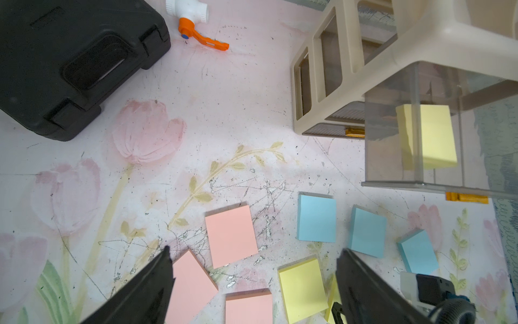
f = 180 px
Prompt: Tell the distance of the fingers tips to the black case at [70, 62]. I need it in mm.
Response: 337 mm

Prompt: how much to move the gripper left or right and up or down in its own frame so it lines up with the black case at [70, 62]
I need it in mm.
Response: left 250 mm; up 85 mm

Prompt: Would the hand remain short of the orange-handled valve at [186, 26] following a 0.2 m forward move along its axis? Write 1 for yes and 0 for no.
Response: 1

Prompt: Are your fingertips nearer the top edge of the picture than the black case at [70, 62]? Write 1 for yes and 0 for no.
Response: 0

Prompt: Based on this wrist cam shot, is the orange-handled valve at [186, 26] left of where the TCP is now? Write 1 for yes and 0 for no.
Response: 1

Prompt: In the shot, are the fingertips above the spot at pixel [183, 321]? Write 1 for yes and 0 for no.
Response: 1

